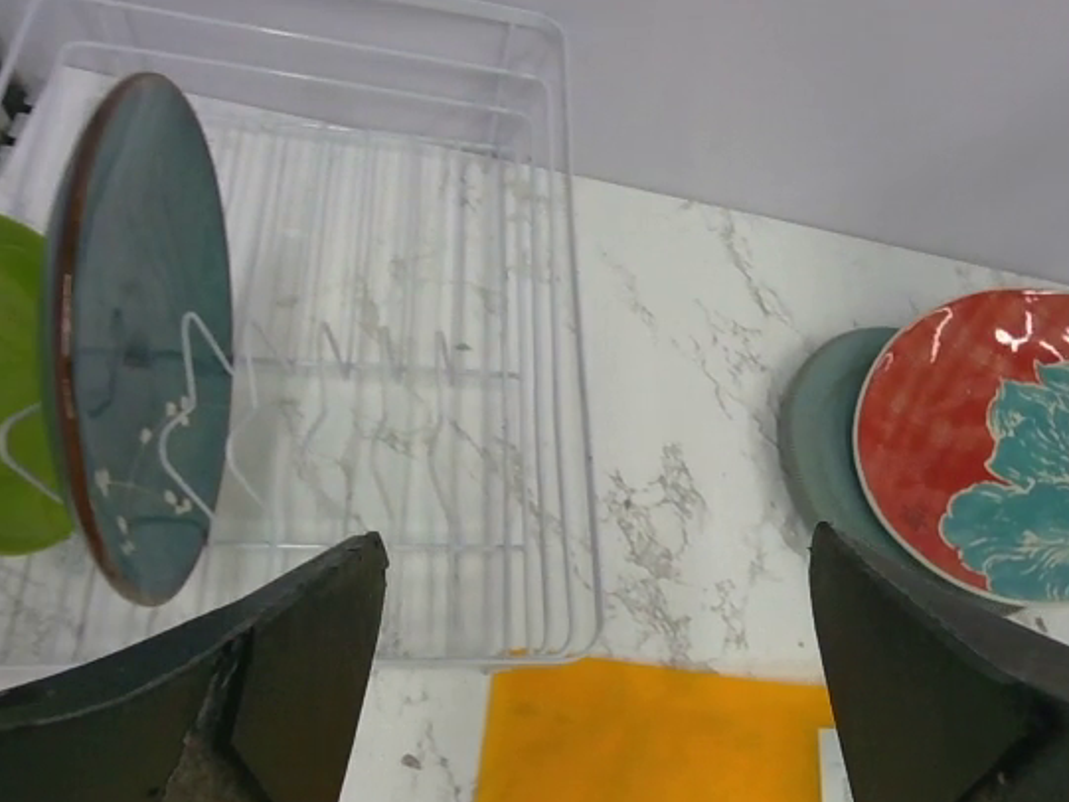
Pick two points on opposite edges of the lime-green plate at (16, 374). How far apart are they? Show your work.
Physical span ≈ 14.8 cm
Endpoints: (16, 222), (16, 554)
Span in the image = 554 - 222 = 332 px
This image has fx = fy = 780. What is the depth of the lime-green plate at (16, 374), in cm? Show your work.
Depth = focal length * physical span / span in the image = 780 * 14.8 / 332 = 34.8 cm
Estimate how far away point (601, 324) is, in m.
0.536
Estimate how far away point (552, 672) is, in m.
0.423
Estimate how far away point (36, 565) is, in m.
0.381
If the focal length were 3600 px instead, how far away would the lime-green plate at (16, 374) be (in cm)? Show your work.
Depth = focal length * physical span / span in the image = 3600 * 14.8 / 332 = 160.5 cm
